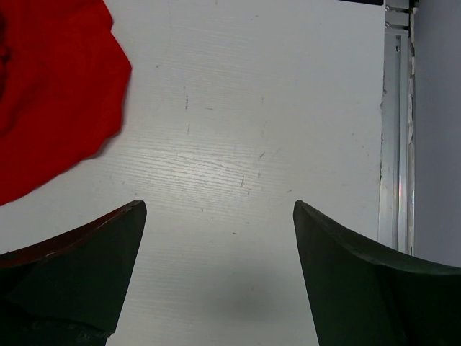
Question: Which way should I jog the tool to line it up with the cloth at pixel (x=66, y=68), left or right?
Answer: left

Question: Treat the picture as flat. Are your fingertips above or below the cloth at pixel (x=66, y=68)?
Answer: below

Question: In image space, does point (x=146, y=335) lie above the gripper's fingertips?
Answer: no

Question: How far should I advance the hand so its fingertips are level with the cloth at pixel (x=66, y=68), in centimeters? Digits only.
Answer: 27.8

